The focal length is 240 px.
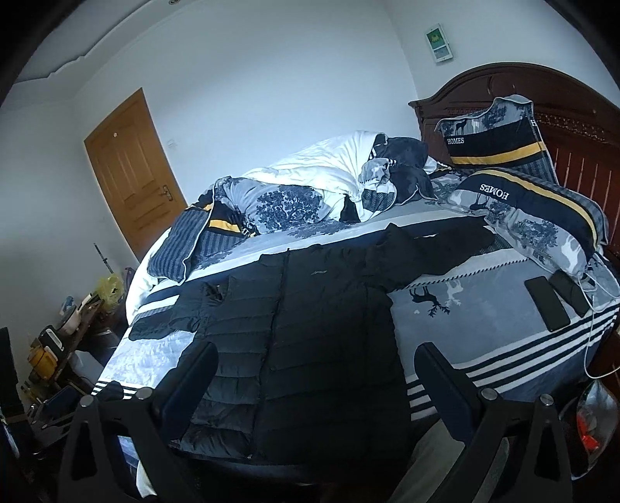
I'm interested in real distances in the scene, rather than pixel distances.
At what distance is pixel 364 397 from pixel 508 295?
0.409 metres

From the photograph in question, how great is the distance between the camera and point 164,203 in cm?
204.0

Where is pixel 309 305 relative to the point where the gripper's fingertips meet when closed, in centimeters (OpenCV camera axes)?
(-1.3, 4.3, 43.3)

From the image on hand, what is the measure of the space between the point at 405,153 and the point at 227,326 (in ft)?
3.531

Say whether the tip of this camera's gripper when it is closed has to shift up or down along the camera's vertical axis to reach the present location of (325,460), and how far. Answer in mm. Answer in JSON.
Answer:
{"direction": "down", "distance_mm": 242}

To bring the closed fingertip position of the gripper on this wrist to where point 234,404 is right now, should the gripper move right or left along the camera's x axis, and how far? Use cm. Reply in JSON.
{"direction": "left", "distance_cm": 15.6}

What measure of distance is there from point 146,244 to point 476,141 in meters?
3.142

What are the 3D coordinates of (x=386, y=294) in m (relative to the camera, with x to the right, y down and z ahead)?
(0.171, 0.053, 0.547)

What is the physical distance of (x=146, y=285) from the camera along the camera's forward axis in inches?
43.59

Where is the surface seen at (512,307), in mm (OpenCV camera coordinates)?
(443, 78, 390)

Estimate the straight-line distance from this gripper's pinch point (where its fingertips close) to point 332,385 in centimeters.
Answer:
29.7

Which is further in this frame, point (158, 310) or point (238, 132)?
point (238, 132)

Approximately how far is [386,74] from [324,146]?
4.178 ft

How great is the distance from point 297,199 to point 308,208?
0.067 metres

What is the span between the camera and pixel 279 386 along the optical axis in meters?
0.389

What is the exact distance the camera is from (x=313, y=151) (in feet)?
3.853

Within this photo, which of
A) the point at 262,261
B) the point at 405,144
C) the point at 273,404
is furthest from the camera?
the point at 405,144

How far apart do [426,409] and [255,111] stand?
2.218m

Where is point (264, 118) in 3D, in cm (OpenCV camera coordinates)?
(-42.9, -132.4, 171.2)

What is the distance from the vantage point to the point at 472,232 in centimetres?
62.8

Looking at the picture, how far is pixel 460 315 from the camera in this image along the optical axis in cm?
43.7

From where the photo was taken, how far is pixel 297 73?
58.96 inches

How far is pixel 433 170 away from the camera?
108.0cm

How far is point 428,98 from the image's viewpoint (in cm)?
138.3

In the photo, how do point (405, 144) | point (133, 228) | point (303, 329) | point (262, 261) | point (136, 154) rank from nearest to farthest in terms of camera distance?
point (303, 329)
point (262, 261)
point (405, 144)
point (136, 154)
point (133, 228)

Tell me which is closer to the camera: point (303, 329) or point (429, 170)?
point (303, 329)

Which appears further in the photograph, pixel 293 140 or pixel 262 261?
pixel 293 140
